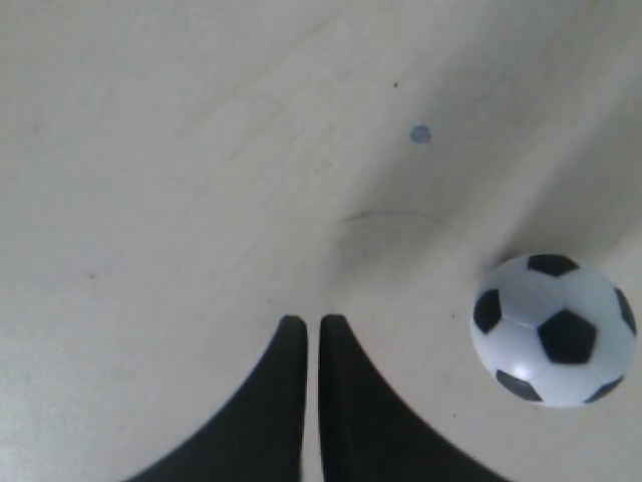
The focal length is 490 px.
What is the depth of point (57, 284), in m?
0.117
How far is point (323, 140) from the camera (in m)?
0.111
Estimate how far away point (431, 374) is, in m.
0.144
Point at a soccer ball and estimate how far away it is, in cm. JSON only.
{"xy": [554, 325], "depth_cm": 10.4}
